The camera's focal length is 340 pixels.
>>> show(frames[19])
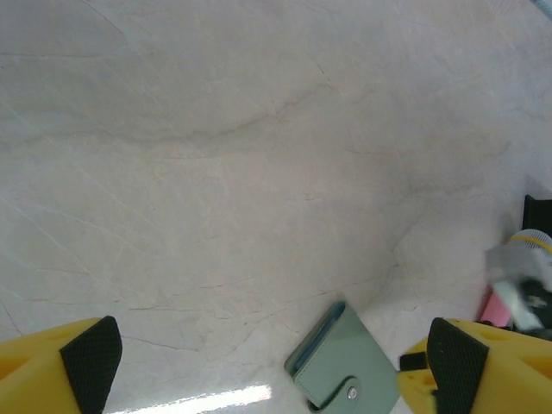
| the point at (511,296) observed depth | 18.0 cm. |
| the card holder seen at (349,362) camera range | 28.5 cm. |
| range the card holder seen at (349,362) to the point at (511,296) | 14.7 cm. |
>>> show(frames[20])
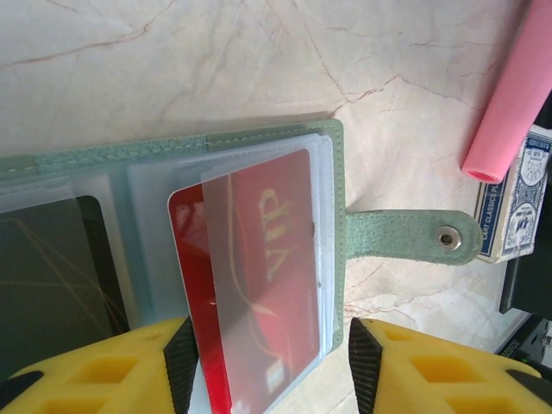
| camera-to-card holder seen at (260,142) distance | 11.5 cm. |
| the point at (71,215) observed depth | 8.1 cm. |
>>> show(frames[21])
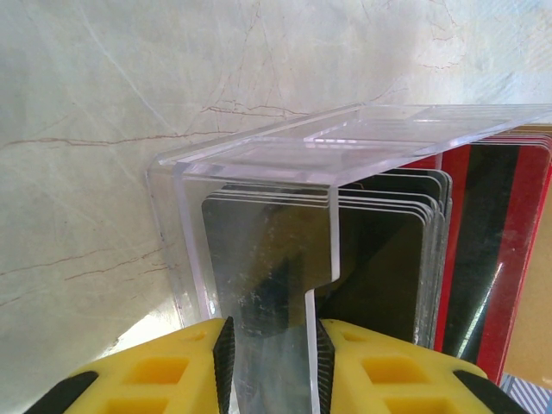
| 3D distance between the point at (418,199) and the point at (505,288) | 5.1 cm. |
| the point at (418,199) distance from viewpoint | 7.6 cm. |
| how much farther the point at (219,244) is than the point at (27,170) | 2.5 cm. |
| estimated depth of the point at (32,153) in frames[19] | 18.3 cm. |
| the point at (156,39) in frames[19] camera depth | 22.2 cm. |
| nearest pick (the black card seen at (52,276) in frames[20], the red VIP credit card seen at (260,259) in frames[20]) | The black card. |
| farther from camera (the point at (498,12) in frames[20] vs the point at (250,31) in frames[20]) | The point at (498,12) in frames[20]. |
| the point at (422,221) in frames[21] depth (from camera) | 7.2 cm. |
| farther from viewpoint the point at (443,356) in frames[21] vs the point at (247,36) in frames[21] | The point at (247,36) in frames[21]. |
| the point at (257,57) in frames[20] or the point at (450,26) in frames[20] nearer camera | The point at (257,57) in frames[20]. |
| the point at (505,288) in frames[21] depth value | 10.0 cm. |
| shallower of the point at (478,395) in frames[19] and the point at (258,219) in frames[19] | The point at (478,395) in frames[19]. |
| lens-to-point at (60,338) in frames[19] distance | 7.5 cm. |
